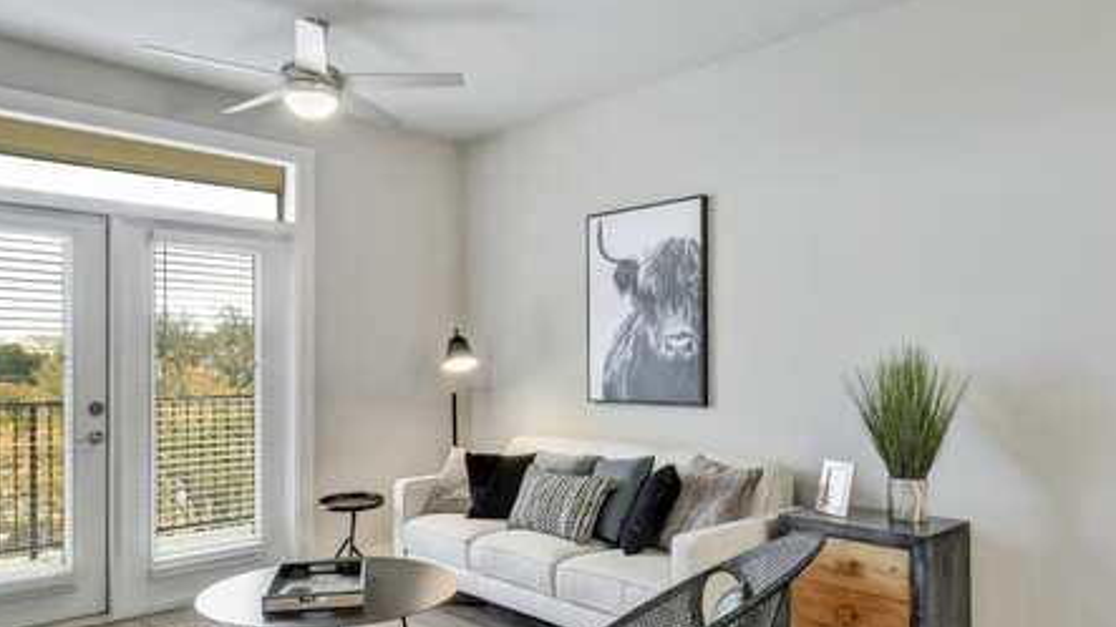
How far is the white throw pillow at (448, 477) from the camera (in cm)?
435.5
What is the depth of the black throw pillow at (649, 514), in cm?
349.2
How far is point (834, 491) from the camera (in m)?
3.207
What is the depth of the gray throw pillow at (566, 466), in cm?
407.4
